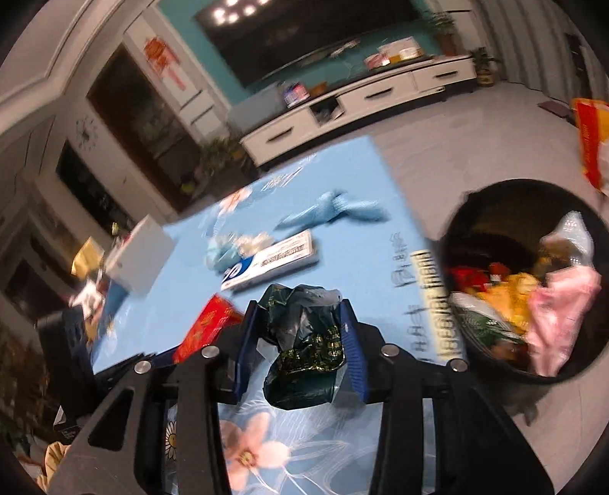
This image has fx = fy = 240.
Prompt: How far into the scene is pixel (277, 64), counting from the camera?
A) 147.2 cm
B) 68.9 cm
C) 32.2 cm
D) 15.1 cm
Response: A) 147.2 cm

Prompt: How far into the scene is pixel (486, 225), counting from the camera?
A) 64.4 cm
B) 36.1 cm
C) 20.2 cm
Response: C) 20.2 cm

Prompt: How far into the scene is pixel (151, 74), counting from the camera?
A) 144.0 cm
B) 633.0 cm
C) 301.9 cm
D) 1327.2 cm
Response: A) 144.0 cm

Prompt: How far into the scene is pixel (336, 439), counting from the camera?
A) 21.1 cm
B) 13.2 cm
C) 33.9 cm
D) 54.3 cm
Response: B) 13.2 cm

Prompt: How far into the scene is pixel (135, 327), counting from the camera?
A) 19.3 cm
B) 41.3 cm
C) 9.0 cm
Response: B) 41.3 cm

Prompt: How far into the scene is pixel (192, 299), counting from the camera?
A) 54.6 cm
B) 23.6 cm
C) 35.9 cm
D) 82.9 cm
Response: C) 35.9 cm

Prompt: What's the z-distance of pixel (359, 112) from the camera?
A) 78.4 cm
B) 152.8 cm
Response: B) 152.8 cm

